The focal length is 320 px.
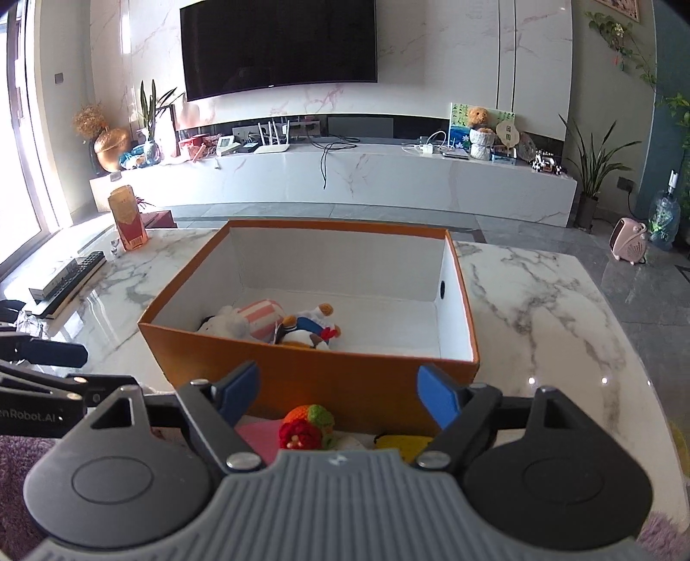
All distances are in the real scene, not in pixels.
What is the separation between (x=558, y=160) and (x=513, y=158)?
0.361m

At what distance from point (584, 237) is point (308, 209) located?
5.482 feet

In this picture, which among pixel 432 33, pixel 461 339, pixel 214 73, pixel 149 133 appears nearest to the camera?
pixel 461 339

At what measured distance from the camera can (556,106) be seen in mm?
1386

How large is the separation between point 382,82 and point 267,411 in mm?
1842

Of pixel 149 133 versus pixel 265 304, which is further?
pixel 149 133

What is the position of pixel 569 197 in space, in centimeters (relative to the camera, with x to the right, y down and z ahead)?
(134.4, -54.4, 148.4)

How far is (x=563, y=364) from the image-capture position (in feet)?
1.115

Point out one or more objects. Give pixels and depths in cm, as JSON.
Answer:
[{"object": "crochet toy", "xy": [308, 427], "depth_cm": 23.1}, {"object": "penguin-like toy", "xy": [308, 332], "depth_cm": 31.9}, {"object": "white TV console", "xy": [345, 181], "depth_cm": 171.6}]

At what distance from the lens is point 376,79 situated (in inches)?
57.71

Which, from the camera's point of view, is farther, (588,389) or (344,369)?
(588,389)

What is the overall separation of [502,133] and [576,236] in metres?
0.743

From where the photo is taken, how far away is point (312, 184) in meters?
1.757

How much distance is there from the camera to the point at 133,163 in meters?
1.857

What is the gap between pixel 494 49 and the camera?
1.288 m

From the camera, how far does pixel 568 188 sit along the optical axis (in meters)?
1.456

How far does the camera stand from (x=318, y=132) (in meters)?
1.808

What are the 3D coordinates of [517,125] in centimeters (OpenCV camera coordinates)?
(106.5, -99.0, 153.6)
